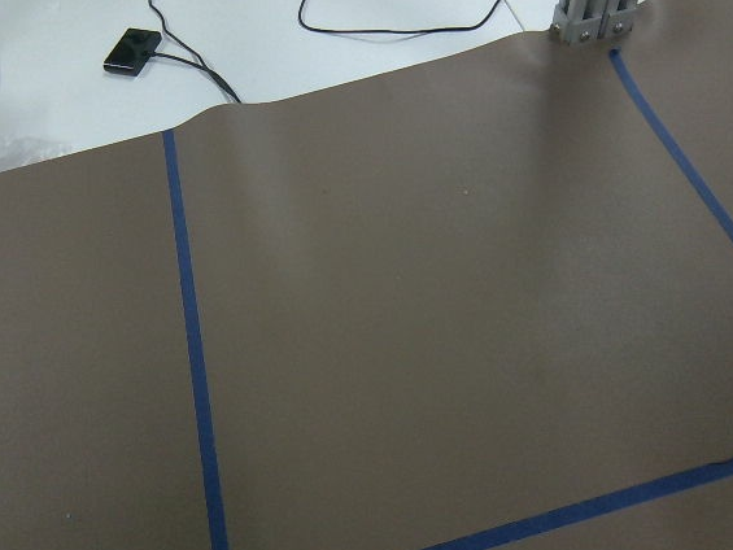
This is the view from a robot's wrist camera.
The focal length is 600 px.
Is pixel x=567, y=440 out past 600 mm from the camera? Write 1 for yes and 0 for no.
0
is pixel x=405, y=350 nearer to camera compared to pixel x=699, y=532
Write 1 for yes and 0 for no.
0
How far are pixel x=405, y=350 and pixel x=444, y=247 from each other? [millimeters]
90 mm
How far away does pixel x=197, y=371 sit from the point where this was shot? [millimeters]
423 mm
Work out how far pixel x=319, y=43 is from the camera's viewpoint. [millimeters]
756 mm
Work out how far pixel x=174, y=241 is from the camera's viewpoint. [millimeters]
483 mm
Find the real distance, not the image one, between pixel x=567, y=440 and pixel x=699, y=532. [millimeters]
86 mm
